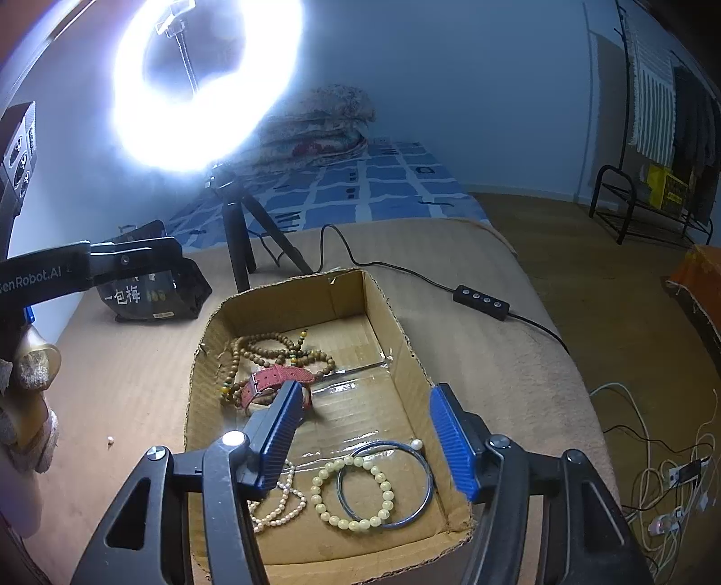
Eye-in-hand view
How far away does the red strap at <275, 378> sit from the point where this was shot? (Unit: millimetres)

197 millimetres

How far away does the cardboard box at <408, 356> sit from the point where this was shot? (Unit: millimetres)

207 millimetres

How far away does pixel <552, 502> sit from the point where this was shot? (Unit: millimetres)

54 millimetres

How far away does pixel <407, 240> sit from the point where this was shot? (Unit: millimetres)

441 millimetres

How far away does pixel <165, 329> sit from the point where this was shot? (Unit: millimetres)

343 millimetres

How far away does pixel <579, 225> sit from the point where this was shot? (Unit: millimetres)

1154 millimetres

